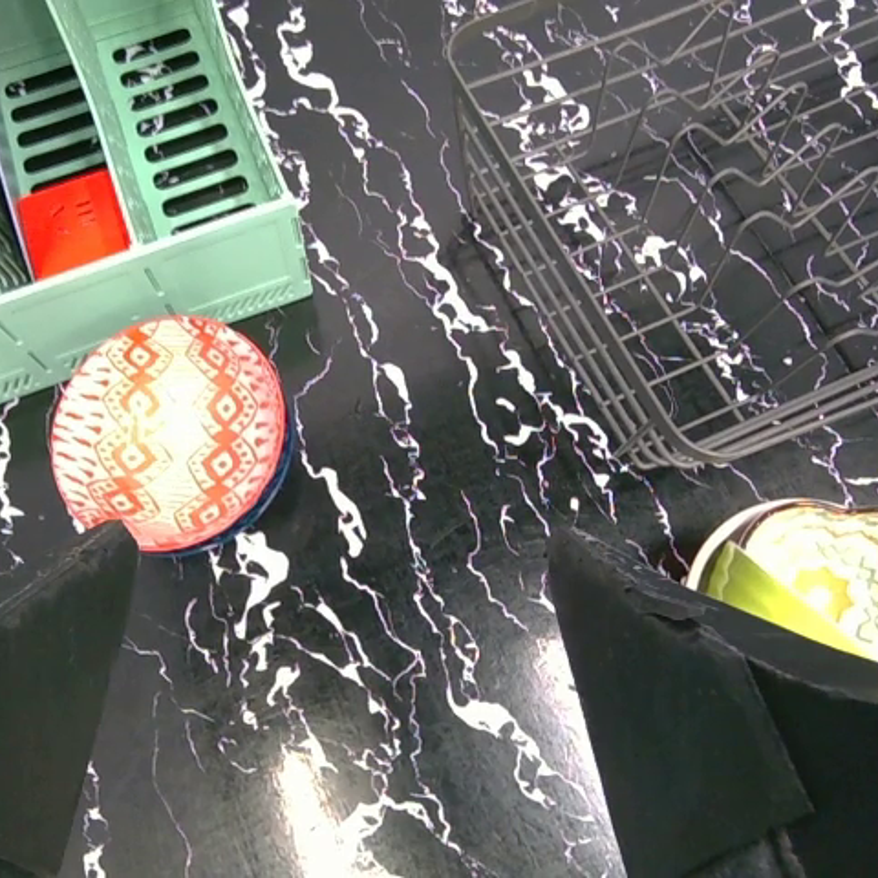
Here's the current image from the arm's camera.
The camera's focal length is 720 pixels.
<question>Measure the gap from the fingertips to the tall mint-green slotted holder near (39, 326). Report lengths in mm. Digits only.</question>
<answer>291</answer>
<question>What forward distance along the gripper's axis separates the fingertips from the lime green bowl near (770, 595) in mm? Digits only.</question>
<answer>53</answer>
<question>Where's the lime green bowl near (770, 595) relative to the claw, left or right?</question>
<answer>right</answer>
